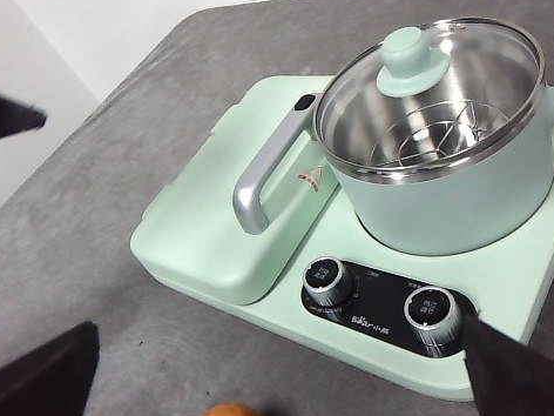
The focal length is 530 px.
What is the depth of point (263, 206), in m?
0.435
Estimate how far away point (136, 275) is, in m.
0.613
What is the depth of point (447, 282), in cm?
36.7
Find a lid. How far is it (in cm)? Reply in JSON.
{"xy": [433, 99], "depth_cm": 36.5}
